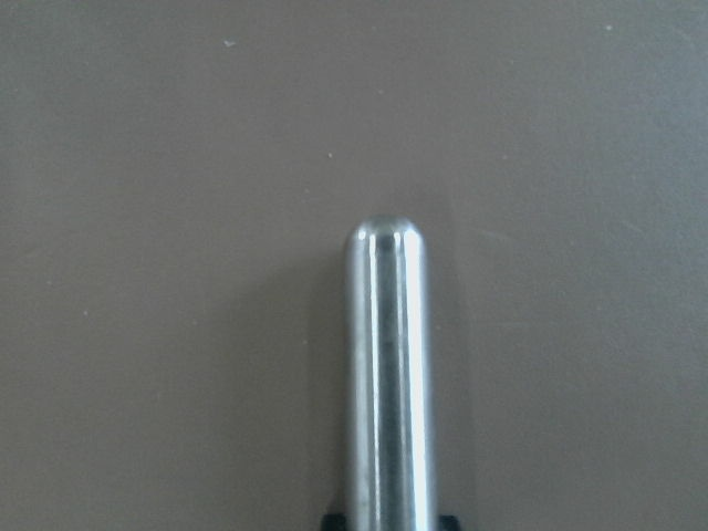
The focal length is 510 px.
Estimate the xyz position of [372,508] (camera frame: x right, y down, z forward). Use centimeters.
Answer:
(0.5, 6.5, 13.9)

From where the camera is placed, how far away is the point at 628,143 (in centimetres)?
16.4

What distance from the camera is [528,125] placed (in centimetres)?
16.4

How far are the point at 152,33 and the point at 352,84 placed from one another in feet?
0.218

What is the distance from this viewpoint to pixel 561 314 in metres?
0.159

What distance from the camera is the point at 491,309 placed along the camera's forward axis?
159 mm

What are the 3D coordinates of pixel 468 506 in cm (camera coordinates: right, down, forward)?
(3.4, 7.1, 15.3)

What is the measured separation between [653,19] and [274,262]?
147 millimetres

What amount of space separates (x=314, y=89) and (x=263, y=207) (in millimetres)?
41

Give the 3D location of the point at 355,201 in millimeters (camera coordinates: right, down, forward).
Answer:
(0, -21, 161)

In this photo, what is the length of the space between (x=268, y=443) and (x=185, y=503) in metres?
0.030

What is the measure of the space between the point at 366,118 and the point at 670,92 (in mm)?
99

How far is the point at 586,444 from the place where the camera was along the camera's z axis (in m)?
0.155

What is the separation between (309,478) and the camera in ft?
0.502

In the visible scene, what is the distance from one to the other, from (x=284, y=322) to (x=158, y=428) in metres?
0.049

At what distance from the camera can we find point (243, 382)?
155mm

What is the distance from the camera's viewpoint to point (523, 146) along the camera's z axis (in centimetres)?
16.3

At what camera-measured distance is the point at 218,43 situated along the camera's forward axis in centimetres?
16.5
